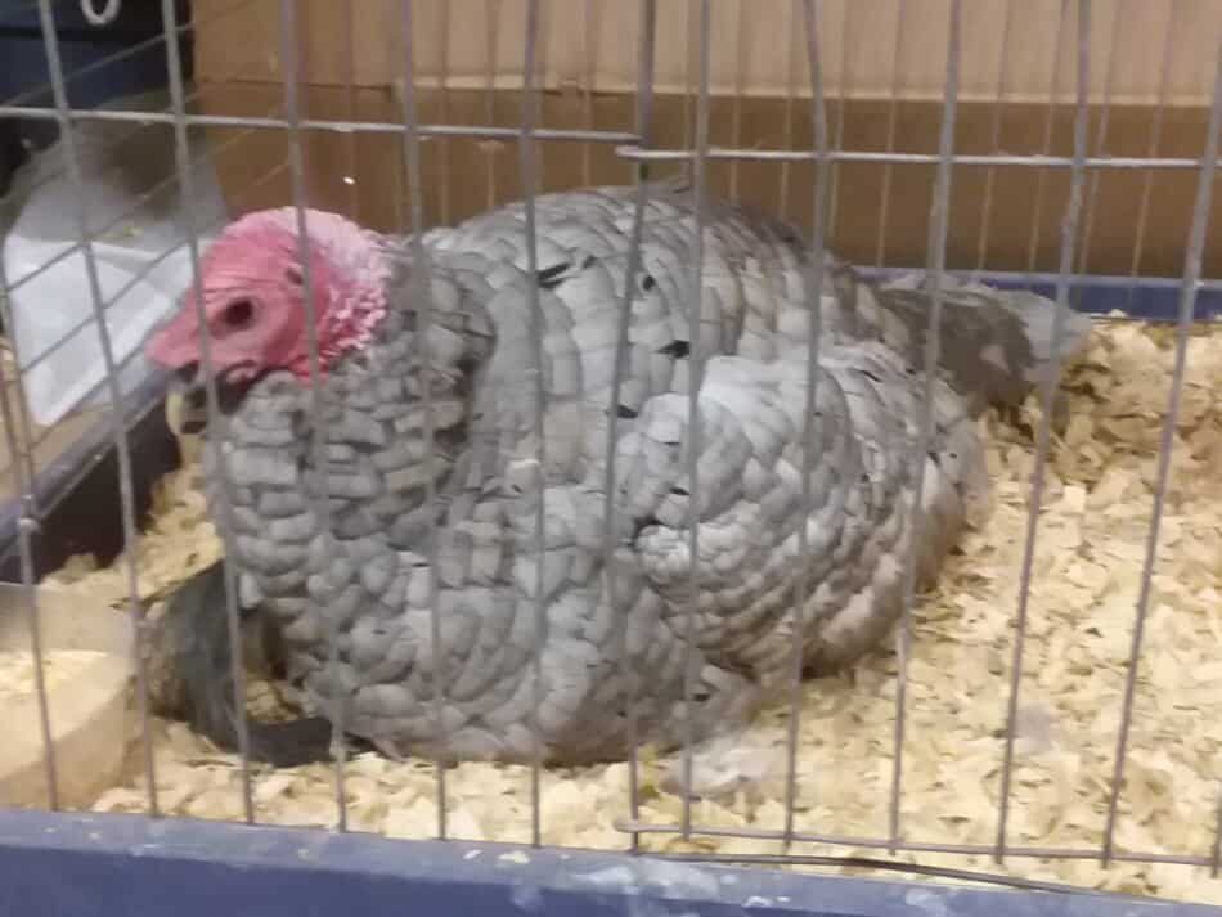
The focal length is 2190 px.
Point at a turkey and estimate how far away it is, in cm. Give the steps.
Position in the image: (502, 472)
Edges: (206, 479), (1081, 344)
Size in the image = sqrt((1081 - 206)**2 + (479 - 344)**2) = 885 px
Physical size ~ 52.0 cm
Distance = focal length * physical size / size in the image = 2190 * 52.0 / 885 = 128.7 cm
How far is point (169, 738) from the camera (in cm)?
133.8
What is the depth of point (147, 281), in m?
1.70
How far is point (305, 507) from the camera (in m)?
1.26
